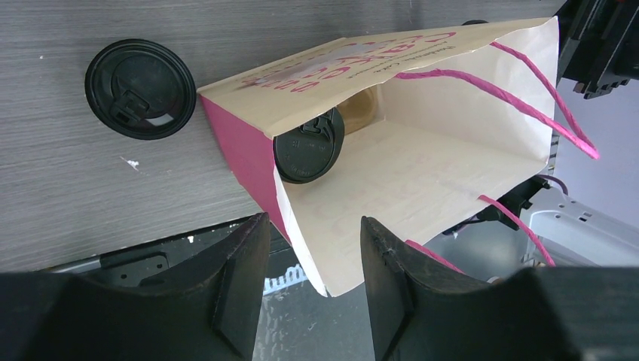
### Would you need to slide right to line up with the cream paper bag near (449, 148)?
yep

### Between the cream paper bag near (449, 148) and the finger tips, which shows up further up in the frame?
the cream paper bag near (449, 148)

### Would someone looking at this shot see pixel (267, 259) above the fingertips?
nope

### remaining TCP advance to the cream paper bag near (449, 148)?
13.9 cm

